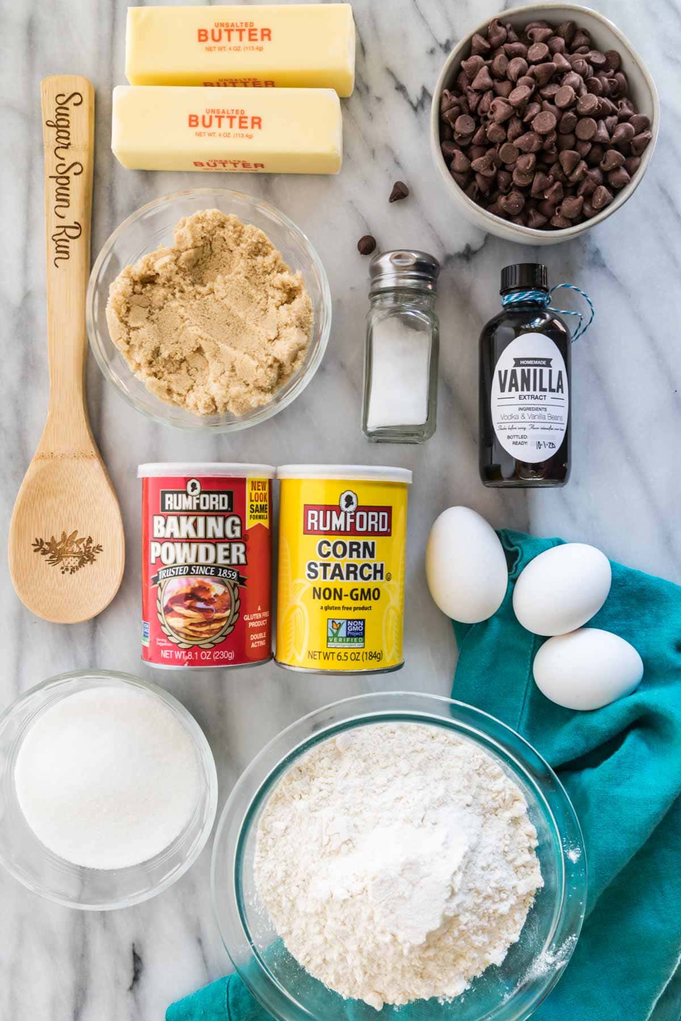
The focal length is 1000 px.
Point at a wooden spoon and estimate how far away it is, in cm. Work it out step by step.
Pixel: (66, 454)
Opposite edges: (66, 622), (70, 75)
Span in pixels = √((70 - 66)² + (622 - 75)²) = 547 px
Real span ≈ 30.0 cm
Depth = focal length · real span / span in pixels = 1000 · 30.0 / 547 = 54.8 cm
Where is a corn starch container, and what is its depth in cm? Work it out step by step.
Pixel: (341, 566)
Opposite edges: (339, 671), (343, 464)
Span in pixels = √((343 - 339)² + (671 - 464)²) = 207 px
Real span ≈ 10.1 cm
Depth = focal length · real span / span in pixels = 1000 · 10.1 / 207 = 48.8 cm
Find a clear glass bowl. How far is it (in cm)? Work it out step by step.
Pixel: (160, 233)
Opposite edges: (89, 335), (318, 257)
Span in pixels = √((318 - 89)² + (335 - 257)²) = 242 px
Real span ≈ 13.1 cm
Depth = focal length · real span / span in pixels = 1000 · 13.1 / 242 = 54.1 cm
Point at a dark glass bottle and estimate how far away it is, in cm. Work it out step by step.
Pixel: (525, 387)
Opposite edges: (525, 262), (525, 487)
Span in pixels = 487 - 262 = 225 px
Real span ≈ 11.5 cm
Depth = focal length · real span / span in pixels = 1000 · 11.5 / 225 = 51.1 cm
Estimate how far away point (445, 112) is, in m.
0.514
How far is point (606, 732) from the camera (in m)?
0.522
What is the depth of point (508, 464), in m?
0.519
